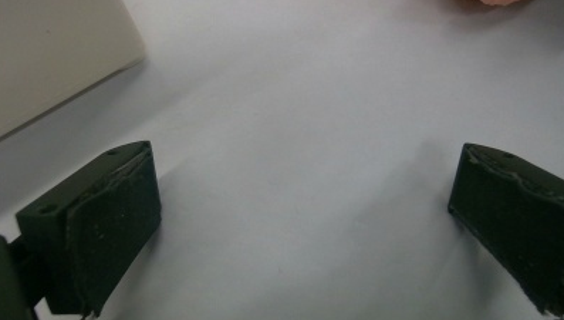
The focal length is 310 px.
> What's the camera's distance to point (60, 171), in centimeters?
Approx. 10.1 centimeters
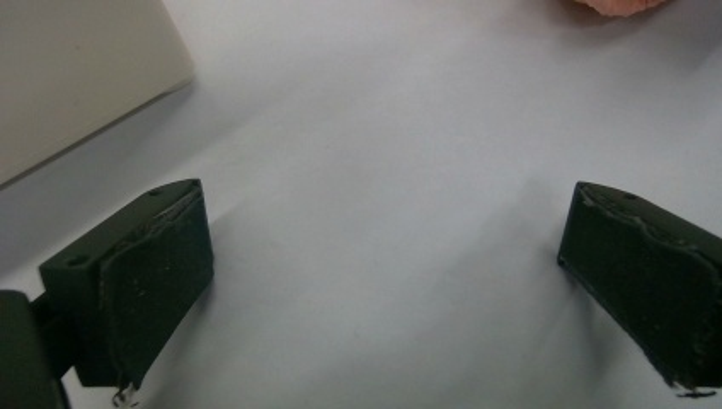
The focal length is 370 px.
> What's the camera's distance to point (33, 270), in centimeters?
Approx. 8.7 centimeters
